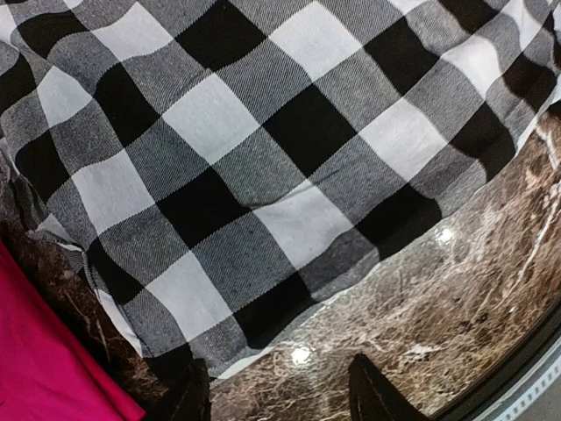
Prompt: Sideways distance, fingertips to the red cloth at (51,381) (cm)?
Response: Roughly 16.3 centimetres left for the red cloth at (51,381).

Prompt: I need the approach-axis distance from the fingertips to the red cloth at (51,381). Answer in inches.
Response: The red cloth at (51,381) is 1.0 inches ahead.

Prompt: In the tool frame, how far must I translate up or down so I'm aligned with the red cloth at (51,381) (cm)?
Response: The gripper's vertical error to the red cloth at (51,381), expressed in its own frame, is 8.6 centimetres down.

